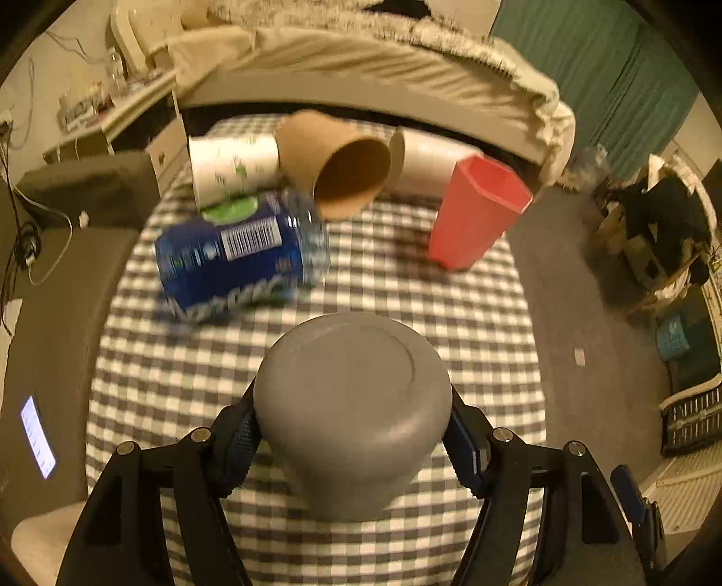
range to pixel (x=526, y=123) (centimeters) ... 83.8
pixel (x=229, y=87) distance from viewpoint (centimeters) ... 76.6
measured depth of pixel (x=529, y=335) (centimeters) ... 23.1
lens-to-pixel (x=415, y=463) distance (centimeters) ... 8.1
farther object (pixel (x=400, y=477) | pixel (x=334, y=84)) ... pixel (x=334, y=84)
distance pixel (x=529, y=335) to pixel (x=229, y=87) (centimeters) ... 124.7
range to pixel (x=367, y=438) (centimeters) ... 7.5
